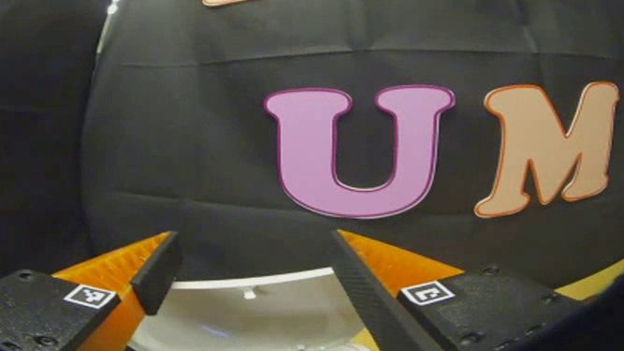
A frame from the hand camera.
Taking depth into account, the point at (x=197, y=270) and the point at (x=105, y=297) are 23 in apart.
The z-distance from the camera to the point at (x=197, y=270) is 23 in.
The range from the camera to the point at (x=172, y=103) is 21 in.
